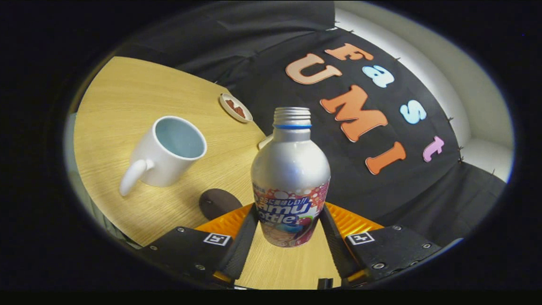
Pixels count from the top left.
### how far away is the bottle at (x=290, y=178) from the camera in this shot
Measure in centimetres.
~10.2 centimetres

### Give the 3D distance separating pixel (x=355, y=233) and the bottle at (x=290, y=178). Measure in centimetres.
~6.7 centimetres

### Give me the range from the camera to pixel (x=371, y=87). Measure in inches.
~27.3 inches

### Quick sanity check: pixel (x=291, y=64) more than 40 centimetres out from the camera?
yes

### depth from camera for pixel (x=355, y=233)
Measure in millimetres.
~78 millimetres

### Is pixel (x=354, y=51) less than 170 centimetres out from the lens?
yes

